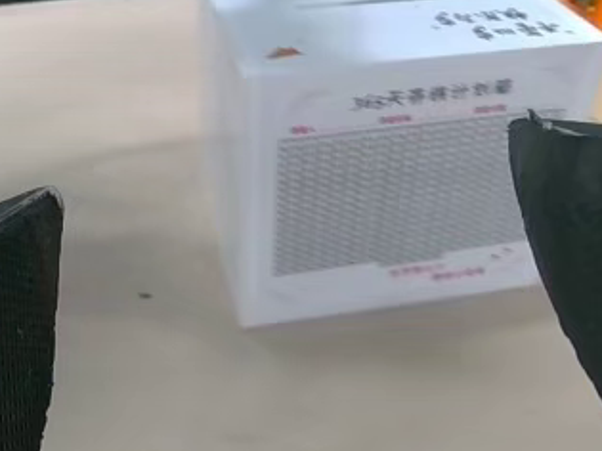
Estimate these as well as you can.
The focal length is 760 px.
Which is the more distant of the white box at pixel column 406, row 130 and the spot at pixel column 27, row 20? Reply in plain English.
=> Farther: the spot at pixel column 27, row 20
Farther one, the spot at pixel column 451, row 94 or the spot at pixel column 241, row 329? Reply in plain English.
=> The spot at pixel column 241, row 329 is the more distant one.
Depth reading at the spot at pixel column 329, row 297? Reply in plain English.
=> Around 37.6 centimeters.
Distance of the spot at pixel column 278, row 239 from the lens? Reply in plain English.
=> Close to 34.5 centimeters.
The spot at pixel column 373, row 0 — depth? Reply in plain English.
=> It's roughly 35.7 centimeters from the lens.
